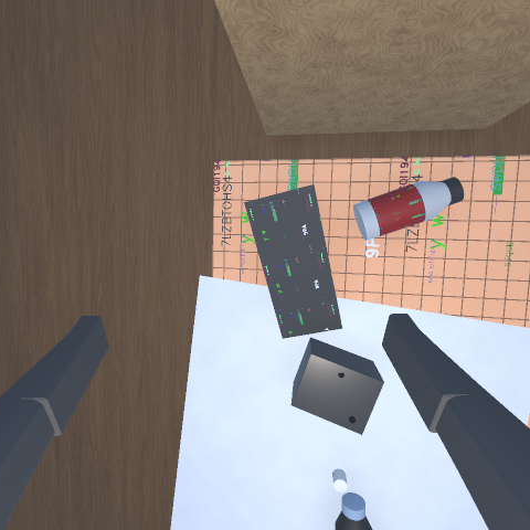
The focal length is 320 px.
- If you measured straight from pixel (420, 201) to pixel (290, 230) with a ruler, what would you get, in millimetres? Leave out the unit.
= 146
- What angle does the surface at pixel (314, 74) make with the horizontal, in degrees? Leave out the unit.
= 90
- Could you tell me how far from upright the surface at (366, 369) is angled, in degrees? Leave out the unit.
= 1
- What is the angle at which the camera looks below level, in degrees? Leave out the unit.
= 81
